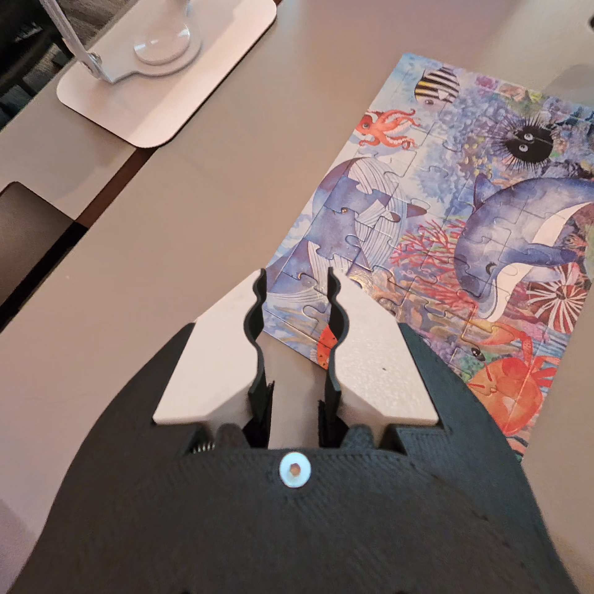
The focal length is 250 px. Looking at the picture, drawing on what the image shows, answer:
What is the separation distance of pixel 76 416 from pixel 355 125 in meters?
0.340

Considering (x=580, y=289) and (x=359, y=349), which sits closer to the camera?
(x=359, y=349)

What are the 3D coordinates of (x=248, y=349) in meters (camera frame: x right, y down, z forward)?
(-0.016, 0.017, 0.082)

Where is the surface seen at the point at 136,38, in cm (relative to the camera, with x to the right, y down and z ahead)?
(-17.4, -28.0, 27.0)

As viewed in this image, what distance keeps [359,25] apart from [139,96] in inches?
9.48

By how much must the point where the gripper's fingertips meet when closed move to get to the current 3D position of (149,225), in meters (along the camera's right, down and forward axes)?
(-0.135, -0.050, 0.076)

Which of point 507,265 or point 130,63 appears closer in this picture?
point 507,265

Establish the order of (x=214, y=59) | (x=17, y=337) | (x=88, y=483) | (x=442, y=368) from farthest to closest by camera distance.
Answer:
(x=214, y=59)
(x=17, y=337)
(x=442, y=368)
(x=88, y=483)

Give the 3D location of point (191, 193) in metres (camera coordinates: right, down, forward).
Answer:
(-0.098, -0.096, 0.231)

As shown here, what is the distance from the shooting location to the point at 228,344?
3.28 inches

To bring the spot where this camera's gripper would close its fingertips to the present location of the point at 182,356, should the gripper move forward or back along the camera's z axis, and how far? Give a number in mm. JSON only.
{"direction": "back", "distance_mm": 73}

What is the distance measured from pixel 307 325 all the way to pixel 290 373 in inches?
1.50

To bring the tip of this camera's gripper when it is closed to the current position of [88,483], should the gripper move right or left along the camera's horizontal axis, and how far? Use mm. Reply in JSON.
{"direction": "left", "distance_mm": 43}

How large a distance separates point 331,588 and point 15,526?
11.03 inches

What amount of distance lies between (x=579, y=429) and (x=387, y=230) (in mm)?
183

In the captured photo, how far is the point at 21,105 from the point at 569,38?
221.1 cm

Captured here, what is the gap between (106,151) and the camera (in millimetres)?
252

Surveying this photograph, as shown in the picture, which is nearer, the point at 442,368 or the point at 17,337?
the point at 442,368

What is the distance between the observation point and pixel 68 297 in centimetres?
21.8

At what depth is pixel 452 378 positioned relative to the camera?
0.072 metres

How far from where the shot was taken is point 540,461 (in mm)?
159

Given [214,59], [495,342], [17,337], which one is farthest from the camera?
[214,59]

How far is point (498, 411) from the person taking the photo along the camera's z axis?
0.167 metres

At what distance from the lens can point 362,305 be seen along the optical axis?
0.334 feet

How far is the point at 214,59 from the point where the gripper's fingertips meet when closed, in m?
0.274

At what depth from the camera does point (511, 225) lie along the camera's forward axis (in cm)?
19.5

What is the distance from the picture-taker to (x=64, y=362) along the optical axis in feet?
0.672
